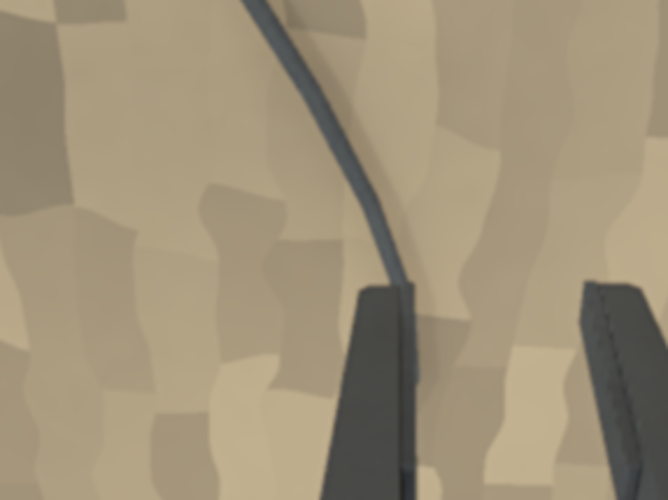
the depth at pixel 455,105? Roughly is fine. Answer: Approximately 0.15 m.
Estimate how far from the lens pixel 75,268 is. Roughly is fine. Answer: Close to 0.17 m.
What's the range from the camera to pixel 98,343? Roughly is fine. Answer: 0.18 m from the camera.
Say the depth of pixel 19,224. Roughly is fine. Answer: 0.17 m or so.
